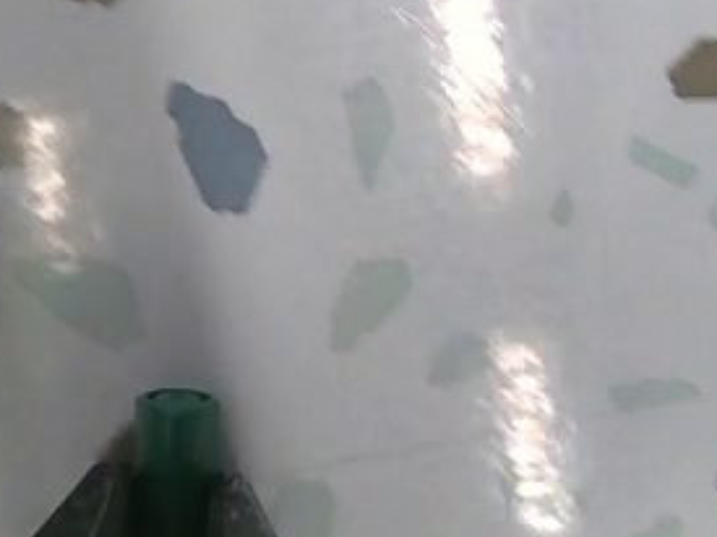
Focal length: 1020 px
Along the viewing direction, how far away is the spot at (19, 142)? 14.0 centimeters
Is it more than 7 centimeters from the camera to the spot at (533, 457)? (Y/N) Y
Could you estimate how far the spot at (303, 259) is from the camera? 14.7 centimeters
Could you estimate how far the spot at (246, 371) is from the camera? 14.8 centimeters
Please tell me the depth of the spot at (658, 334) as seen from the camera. 15.4 centimeters
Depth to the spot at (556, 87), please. 14.8 centimeters
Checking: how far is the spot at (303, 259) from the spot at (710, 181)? 5.9 centimeters
